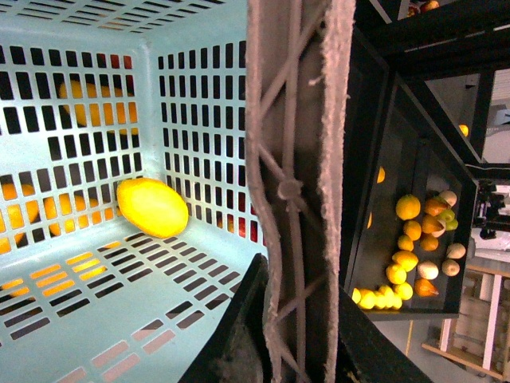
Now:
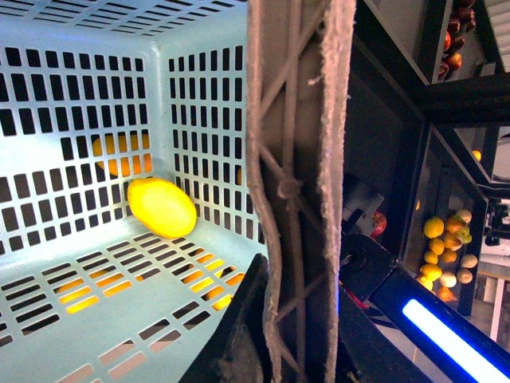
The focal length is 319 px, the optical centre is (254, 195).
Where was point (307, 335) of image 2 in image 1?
on the gripper
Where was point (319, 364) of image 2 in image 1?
on the gripper
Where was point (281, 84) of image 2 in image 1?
moved
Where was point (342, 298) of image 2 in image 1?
on the gripper
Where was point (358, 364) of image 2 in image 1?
on the gripper
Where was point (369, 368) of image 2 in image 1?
on the gripper
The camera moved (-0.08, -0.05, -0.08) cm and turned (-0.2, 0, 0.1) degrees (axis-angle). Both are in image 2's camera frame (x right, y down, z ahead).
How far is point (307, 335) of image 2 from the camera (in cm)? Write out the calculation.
In image 1: it moves with the camera, so can't triangulate
Depth by eye ≈ 7.0 cm
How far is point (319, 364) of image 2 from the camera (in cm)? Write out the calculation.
In image 1: it moves with the camera, so can't triangulate
Depth by eye ≈ 6.8 cm
